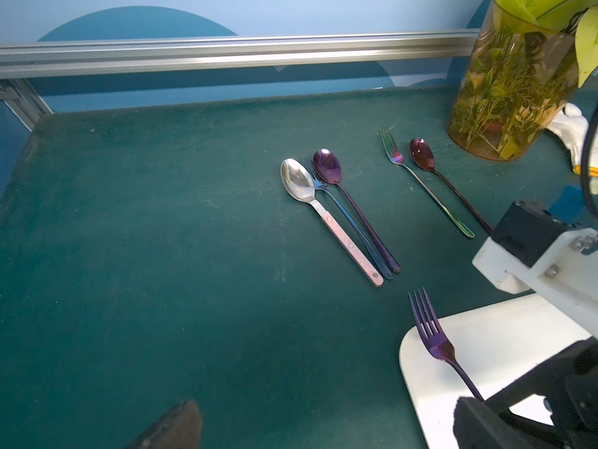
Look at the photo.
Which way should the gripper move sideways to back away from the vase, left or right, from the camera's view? left
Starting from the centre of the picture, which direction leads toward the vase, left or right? right
